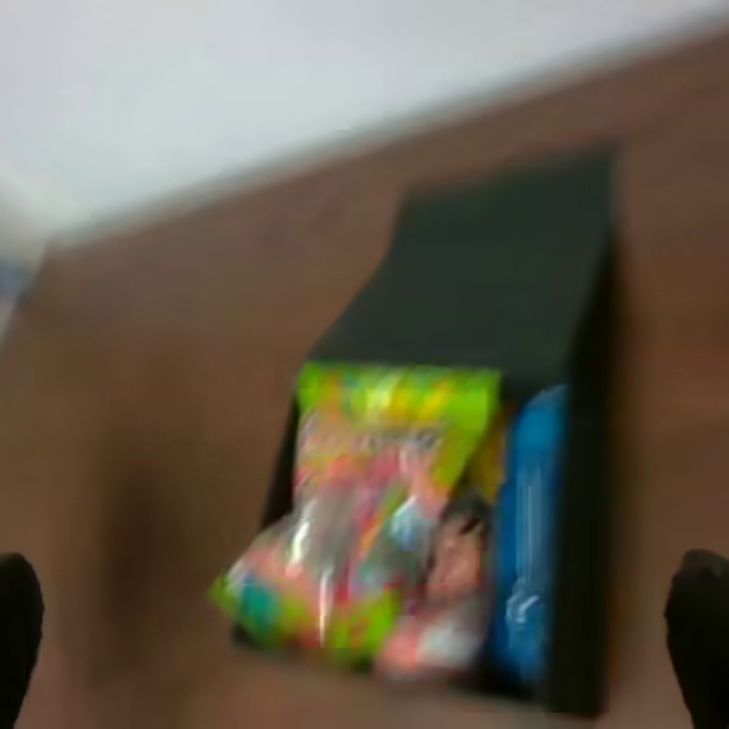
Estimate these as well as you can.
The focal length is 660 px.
The green bag seen at column 371, row 505 is placed, relative to the blue packet seen at column 531, row 529, to the left in this shot.
The horizontal direction the green bag seen at column 371, row 505 must move in the image to reach the container seen at column 501, row 284 is right.
the on-screen vertical direction for getting the container seen at column 501, row 284 to the green bag seen at column 371, row 505 is down
